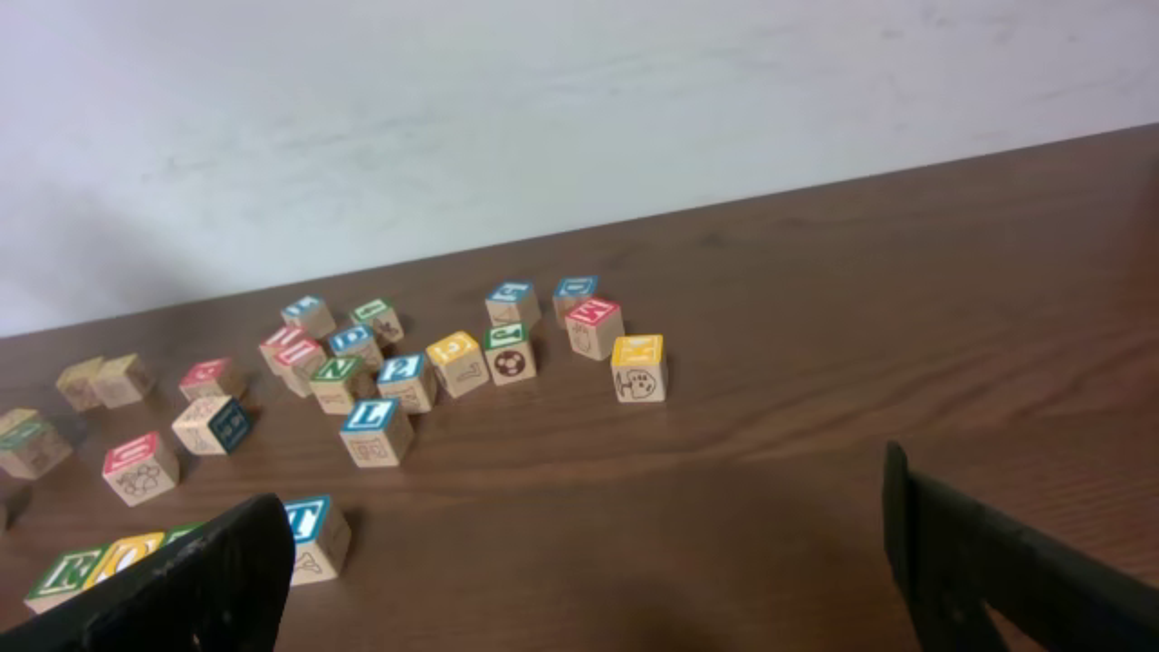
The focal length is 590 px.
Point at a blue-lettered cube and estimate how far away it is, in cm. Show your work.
Pixel: (210, 426)
Edges: (191, 404), (235, 447)
Span in pixels = √((235 − 191)² + (447 − 404)²) = 62 px
True span ≈ 4.3 cm
Distance = focal length × true span ÷ span in pixels = 590 × 4.3 ÷ 62 = 40.9 cm
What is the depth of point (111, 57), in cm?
53.4
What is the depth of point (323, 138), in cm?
57.1
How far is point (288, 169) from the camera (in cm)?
58.8
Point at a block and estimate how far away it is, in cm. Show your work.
Pixel: (142, 471)
Edges: (127, 442), (154, 497)
Span in pixels = √((154 − 127)² + (497 − 442)²) = 61 px
True span ≈ 4.1 cm
Distance = focal length × true span ÷ span in pixels = 590 × 4.1 ÷ 61 = 39.7 cm
